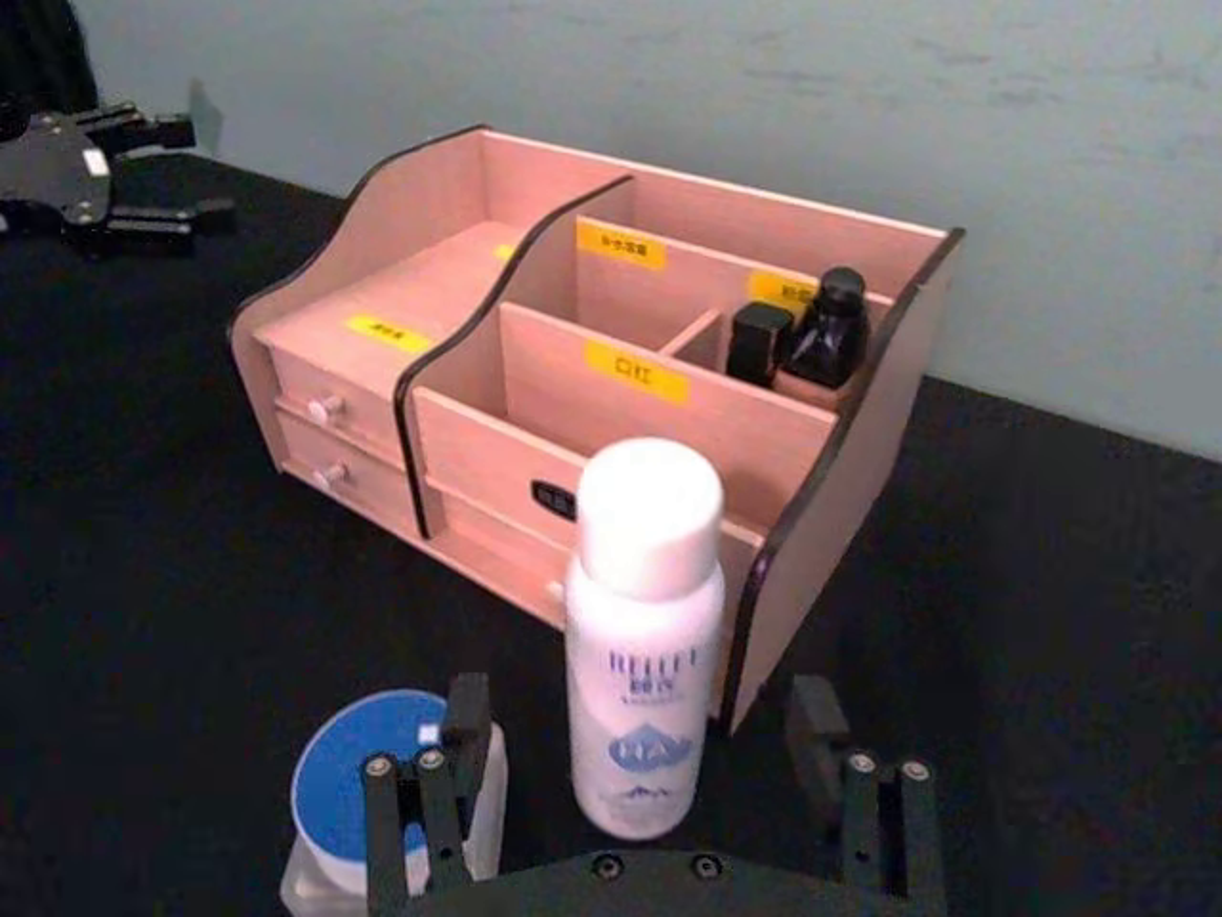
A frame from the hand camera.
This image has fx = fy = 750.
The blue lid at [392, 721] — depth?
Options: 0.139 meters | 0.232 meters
0.232 meters
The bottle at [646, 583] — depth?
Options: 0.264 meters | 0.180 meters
0.180 meters
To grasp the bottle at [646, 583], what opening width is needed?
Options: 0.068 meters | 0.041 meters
0.041 meters
